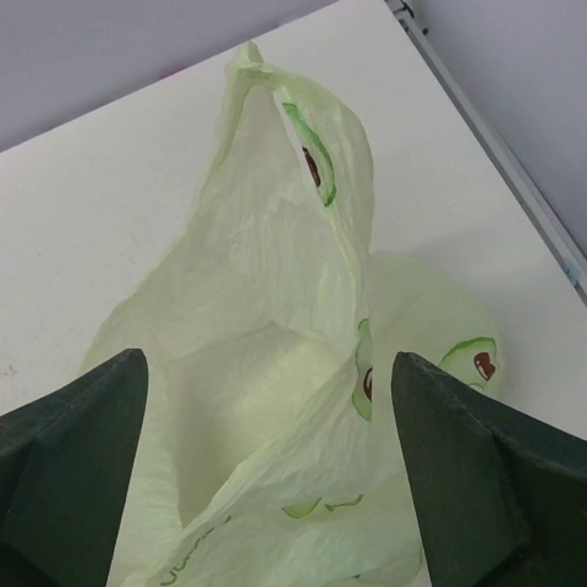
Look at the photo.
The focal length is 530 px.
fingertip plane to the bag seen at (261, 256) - 7.8 inches
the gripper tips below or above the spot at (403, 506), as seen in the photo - above
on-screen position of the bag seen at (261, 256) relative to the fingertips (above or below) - above
